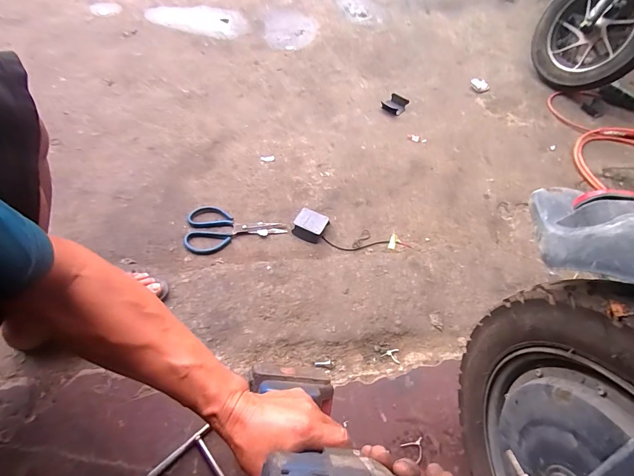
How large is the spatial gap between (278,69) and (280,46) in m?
0.26

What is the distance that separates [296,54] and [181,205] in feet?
2.83

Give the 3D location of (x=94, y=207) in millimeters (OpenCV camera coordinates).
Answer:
(-524, -71, 787)

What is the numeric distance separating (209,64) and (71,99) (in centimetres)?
48.4

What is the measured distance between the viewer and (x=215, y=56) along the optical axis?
1.33m

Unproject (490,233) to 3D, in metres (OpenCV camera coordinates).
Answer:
(0.428, -0.012, 0.828)

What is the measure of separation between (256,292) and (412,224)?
415mm

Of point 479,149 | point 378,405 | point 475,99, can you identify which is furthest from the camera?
point 475,99

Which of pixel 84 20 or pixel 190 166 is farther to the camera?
pixel 84 20

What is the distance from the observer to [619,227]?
26.8 cm

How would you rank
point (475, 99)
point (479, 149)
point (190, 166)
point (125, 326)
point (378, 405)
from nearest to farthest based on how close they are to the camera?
point (125, 326) → point (378, 405) → point (190, 166) → point (479, 149) → point (475, 99)

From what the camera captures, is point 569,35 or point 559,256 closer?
point 559,256

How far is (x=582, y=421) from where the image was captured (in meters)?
0.30

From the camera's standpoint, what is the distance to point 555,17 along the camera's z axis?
1.25 meters

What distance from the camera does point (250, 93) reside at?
3.771ft

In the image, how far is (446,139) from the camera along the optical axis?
102.3 centimetres

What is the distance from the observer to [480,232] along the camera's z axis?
0.82m

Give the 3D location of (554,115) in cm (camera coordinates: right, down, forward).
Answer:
(84.3, -43.6, 119.2)

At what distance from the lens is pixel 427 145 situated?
100.8cm

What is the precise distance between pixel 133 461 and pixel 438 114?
3.849ft

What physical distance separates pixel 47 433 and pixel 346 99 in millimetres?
1139

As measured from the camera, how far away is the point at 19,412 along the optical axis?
0.50 meters

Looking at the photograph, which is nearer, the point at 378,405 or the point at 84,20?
the point at 378,405
